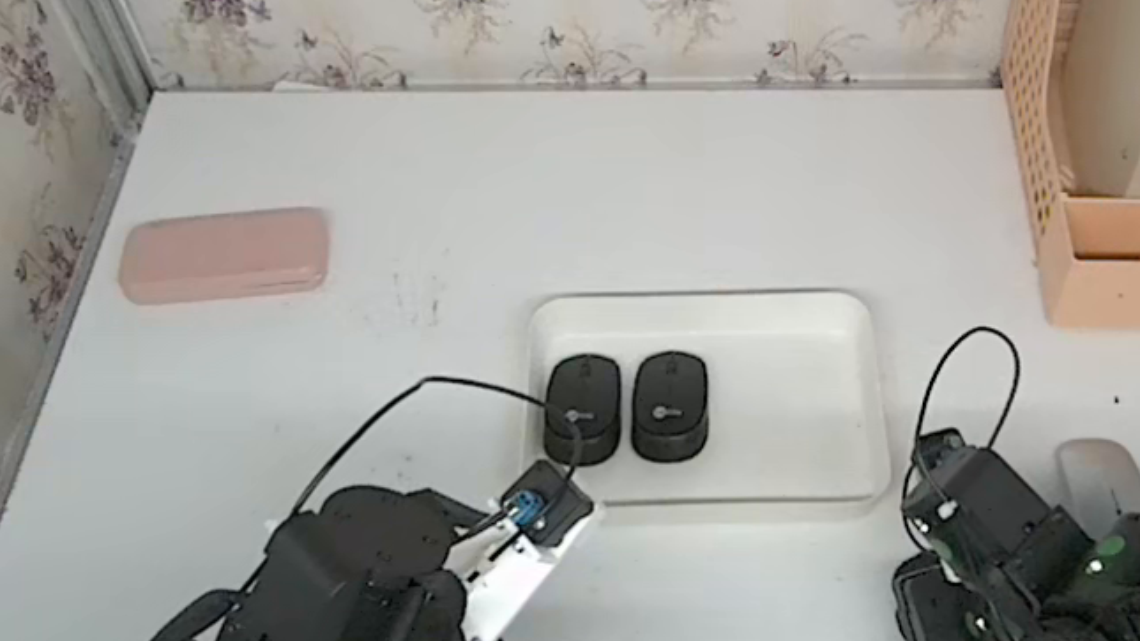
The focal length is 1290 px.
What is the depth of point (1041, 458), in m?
0.982
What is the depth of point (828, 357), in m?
1.034
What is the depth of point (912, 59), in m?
1.248
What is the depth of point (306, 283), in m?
1.075
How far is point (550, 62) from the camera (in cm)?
124.5
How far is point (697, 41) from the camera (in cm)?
123.6
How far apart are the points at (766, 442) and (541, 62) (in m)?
0.462
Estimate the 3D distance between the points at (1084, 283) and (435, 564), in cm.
63.0
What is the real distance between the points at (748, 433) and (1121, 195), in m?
0.355
